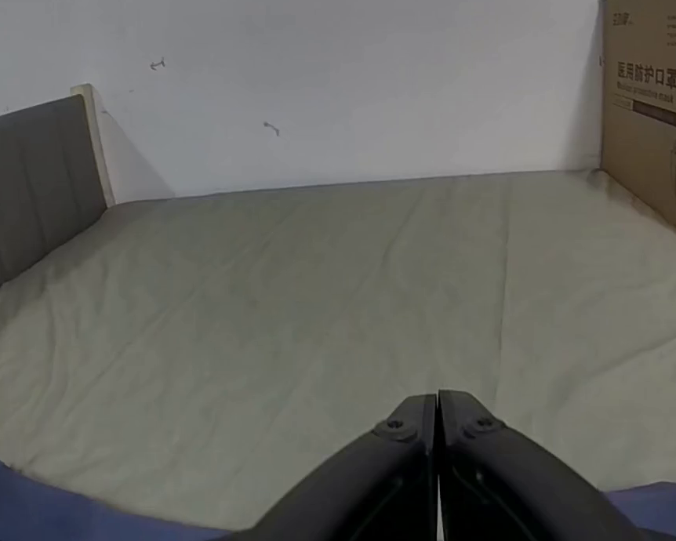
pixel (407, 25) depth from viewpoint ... 101.0 cm
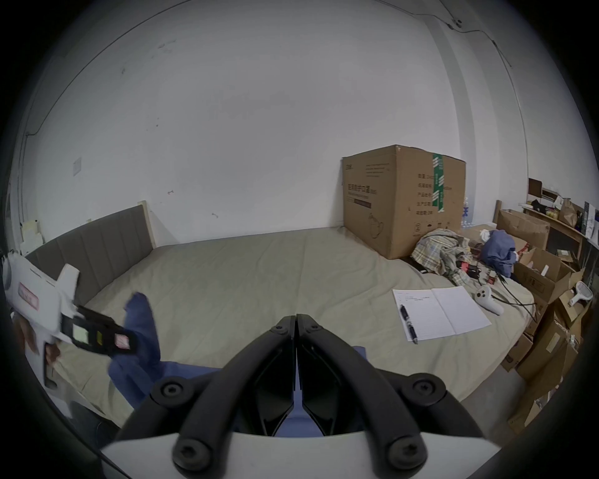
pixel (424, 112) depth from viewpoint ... 101.6 cm
